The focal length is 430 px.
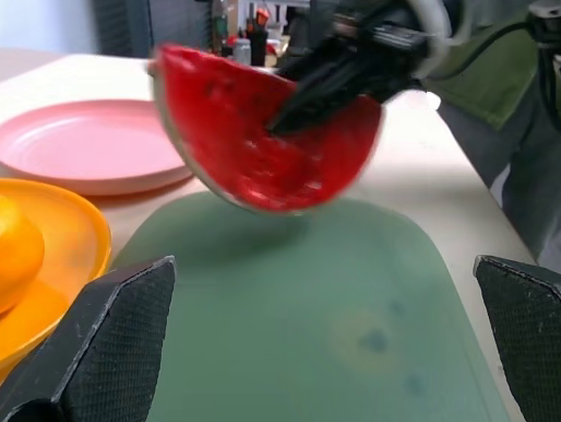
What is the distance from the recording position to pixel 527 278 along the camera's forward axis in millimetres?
79

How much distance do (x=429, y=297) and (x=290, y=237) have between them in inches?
3.95

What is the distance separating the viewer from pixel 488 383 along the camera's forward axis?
207 millimetres

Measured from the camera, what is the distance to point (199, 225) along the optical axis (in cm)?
31.1

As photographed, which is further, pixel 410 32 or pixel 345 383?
pixel 410 32

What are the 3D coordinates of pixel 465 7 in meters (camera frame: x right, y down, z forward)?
(0.115, -0.127, 0.270)

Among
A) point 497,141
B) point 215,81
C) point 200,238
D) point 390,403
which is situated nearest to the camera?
point 390,403

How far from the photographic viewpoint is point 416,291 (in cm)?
26.5

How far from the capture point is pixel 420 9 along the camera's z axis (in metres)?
0.255

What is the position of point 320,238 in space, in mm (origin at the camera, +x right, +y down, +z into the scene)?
(28, 20, 304)

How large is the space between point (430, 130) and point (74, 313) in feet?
1.788

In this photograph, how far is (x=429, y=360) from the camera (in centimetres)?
21.8

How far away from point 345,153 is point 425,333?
123 mm

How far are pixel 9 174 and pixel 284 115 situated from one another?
25.5cm

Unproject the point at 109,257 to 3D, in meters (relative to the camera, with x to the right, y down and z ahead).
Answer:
(-0.108, 0.030, 0.273)

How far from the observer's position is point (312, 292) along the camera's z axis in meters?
0.255

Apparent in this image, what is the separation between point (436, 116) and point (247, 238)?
0.435 m

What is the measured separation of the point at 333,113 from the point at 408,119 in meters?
0.359

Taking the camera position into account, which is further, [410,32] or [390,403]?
[410,32]

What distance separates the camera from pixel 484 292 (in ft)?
0.316

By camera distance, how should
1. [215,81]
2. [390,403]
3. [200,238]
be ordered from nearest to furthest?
[390,403], [215,81], [200,238]

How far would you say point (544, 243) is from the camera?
89.9cm

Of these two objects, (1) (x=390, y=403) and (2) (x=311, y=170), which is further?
(2) (x=311, y=170)
